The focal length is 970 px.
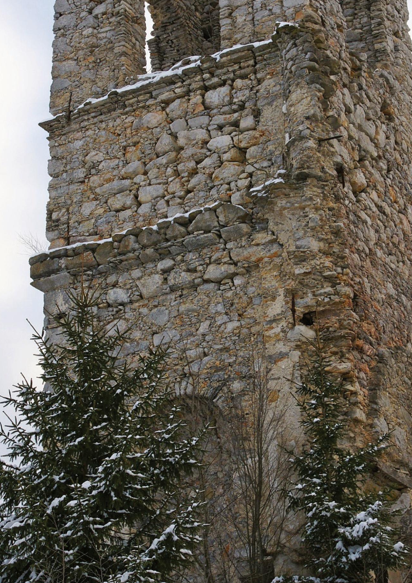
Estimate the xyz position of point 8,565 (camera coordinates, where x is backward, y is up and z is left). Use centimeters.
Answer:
(-594, -167, 120)

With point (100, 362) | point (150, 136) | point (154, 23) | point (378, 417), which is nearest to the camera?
point (100, 362)

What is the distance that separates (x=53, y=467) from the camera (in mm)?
6210

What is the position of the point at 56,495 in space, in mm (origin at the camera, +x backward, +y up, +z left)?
(-6180, -1288, 943)

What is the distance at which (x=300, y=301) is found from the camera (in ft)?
26.8

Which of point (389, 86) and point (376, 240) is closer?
point (376, 240)

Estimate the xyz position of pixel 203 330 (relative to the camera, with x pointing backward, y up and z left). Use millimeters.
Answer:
(-8544, -342, 22)

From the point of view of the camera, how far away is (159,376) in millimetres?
6908

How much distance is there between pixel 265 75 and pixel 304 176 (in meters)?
1.30

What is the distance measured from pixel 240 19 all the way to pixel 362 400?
413 centimetres

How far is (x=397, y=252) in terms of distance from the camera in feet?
32.5

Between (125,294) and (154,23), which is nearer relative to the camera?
(125,294)

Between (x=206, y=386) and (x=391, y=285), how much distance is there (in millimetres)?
2293

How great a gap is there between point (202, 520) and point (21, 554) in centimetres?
157

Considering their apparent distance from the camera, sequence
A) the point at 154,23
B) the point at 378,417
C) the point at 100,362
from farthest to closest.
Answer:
the point at 154,23, the point at 378,417, the point at 100,362

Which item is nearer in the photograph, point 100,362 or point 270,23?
point 100,362

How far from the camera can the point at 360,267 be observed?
870 centimetres

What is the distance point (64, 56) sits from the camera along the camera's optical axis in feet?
35.2

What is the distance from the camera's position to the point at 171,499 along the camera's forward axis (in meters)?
6.66

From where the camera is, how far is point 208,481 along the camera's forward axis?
776 centimetres

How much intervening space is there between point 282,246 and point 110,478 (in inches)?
124

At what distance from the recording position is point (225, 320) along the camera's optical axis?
846cm

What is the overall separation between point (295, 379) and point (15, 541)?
276 centimetres
